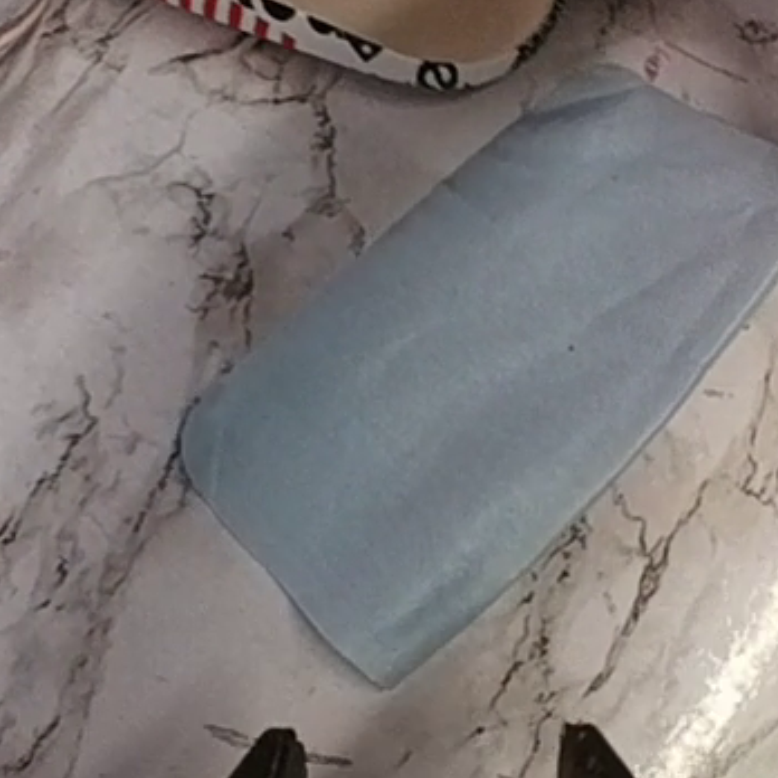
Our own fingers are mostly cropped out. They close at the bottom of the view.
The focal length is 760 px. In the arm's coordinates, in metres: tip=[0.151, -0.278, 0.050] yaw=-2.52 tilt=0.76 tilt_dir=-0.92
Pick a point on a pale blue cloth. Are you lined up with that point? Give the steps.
Pale blue cloth: pixel (396, 452)
Spot straight below the gripper: (438, 723)
Error right in the picture ≈ -0.006 m
Error up in the picture ≈ 0.052 m
Picture right, in the arm's axes = (cos(yaw), sin(yaw)) = (cos(-2.52), sin(-2.52)) = (-0.813, -0.582)
Picture up, in the arm's axes = (-sin(yaw), cos(yaw)) = (0.582, -0.813)
Move = error right × picture right + error up × picture up = -0.006 × (-0.813, -0.582) + 0.052 × (0.582, -0.813) = (0.035, -0.039) m
Goal = tip + move = (0.151, -0.278) + (0.035, -0.039) = (0.186, -0.317) m
Distance to move = √(0.035² + (-0.039)²) = 0.052 m
Lined up (within 0.02 m)? 0.052 ≥ 0.02, so no
